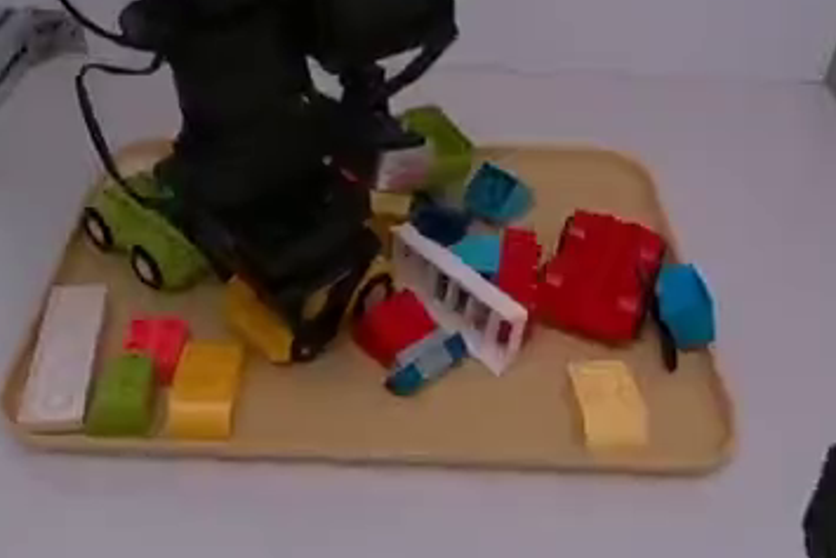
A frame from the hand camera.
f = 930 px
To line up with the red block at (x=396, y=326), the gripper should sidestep right.
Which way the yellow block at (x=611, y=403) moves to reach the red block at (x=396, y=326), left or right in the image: left.
